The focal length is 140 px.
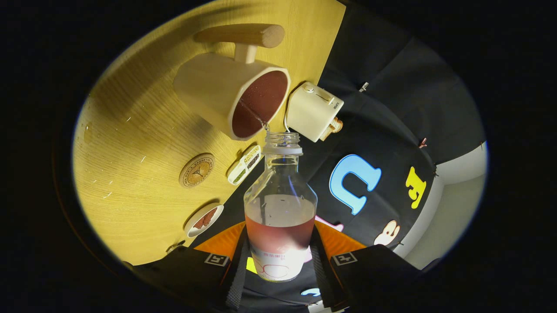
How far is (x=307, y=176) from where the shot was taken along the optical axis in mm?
693

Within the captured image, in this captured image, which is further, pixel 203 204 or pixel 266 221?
pixel 203 204

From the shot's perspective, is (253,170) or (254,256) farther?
(253,170)

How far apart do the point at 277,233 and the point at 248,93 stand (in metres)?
0.14

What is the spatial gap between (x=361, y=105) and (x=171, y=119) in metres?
1.05

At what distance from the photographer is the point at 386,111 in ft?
2.65

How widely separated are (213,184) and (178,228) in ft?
0.59

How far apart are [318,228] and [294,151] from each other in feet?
0.28

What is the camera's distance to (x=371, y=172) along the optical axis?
0.72 meters

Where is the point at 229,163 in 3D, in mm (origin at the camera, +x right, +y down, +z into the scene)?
(-127, 3, 327)

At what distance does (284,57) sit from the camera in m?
0.22

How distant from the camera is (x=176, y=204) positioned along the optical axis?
0.21 meters

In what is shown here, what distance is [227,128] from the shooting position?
7.7 cm

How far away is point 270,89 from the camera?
109 mm

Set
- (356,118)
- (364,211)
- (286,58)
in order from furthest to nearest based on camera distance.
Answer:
(356,118) → (364,211) → (286,58)

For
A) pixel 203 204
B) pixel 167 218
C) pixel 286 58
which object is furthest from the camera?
pixel 203 204

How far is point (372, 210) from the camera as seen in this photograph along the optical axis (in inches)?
26.65

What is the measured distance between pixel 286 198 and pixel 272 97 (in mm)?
99

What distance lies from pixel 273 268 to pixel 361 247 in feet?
0.28

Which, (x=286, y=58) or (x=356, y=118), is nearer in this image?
(x=286, y=58)

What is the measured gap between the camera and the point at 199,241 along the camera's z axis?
57.8cm

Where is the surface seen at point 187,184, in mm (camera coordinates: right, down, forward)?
(-169, 46, 212)

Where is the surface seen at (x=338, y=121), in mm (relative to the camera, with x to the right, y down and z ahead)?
(207, -172, 477)
